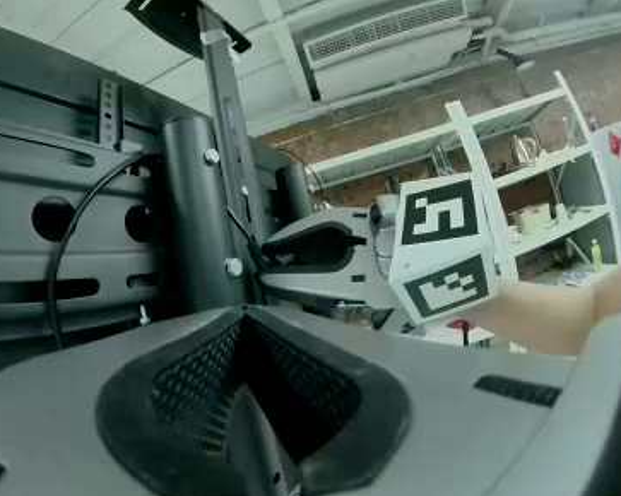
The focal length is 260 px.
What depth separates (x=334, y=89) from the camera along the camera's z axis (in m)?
2.015

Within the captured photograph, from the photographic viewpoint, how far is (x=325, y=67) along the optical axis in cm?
170.8

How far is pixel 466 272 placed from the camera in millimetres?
163

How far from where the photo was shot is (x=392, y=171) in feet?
7.356

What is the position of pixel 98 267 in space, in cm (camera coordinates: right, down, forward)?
(-13.2, 2.0, 13.3)

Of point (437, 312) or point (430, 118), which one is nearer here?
point (437, 312)

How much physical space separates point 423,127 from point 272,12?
1655mm

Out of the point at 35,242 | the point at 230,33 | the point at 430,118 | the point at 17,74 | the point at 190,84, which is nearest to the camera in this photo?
the point at 35,242

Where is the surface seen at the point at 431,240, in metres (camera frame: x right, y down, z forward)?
(0.078, -0.003, 0.170)

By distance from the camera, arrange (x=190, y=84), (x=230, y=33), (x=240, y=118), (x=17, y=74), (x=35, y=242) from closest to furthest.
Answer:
(x=35, y=242)
(x=17, y=74)
(x=240, y=118)
(x=230, y=33)
(x=190, y=84)

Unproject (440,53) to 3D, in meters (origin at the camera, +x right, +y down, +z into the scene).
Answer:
(1.221, -1.552, 1.816)

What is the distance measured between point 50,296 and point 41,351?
7.3 cm

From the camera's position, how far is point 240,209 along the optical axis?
10.98 inches

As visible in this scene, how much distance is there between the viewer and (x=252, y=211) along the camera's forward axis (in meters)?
0.305

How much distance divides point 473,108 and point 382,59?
106.3 centimetres

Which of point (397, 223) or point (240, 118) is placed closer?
point (397, 223)

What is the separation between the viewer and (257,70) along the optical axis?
1.823 metres

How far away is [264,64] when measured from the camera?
5.803 ft

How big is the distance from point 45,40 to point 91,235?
6.499ft

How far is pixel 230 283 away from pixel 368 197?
7.235ft

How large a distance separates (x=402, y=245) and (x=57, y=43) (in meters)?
2.110

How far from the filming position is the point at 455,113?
153.9cm

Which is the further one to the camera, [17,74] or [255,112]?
[255,112]
